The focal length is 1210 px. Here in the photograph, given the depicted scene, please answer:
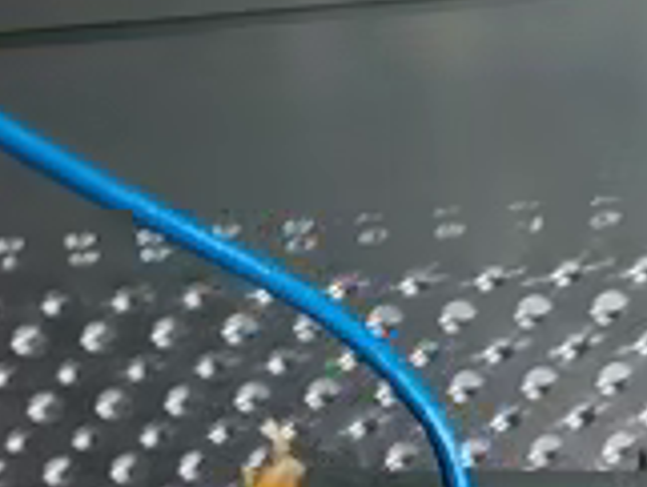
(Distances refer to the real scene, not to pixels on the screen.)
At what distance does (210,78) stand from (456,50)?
0.063 metres

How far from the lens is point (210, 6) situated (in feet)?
1.012

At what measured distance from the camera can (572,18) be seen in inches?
11.38

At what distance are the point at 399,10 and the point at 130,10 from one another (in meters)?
0.067

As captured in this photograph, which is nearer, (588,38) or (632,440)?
(588,38)

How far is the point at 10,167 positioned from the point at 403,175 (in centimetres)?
10.4

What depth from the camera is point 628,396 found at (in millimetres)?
310

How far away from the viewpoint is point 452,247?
0.311 m

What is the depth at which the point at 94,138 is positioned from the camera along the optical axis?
32.6cm

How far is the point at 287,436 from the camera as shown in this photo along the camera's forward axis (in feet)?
1.096

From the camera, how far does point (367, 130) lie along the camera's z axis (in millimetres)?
308

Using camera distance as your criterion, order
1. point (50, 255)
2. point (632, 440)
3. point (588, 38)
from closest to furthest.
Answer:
point (588, 38) → point (632, 440) → point (50, 255)

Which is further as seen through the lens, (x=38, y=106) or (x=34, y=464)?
(x=34, y=464)

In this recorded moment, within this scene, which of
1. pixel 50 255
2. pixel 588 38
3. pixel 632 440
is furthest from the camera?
pixel 50 255

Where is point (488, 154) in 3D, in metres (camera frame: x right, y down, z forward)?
(0.041, -0.022, 0.303)

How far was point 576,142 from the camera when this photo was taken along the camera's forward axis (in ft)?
0.973

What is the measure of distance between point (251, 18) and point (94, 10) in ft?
0.129

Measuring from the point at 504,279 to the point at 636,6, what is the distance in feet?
0.248

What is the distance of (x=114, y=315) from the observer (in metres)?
0.339

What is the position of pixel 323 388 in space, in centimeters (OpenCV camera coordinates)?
(0.0, 3.9, 32.9)

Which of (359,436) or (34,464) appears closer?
(359,436)

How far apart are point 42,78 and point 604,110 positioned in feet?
0.469

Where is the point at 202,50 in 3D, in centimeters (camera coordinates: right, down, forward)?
(-2.9, -4.8, 31.3)
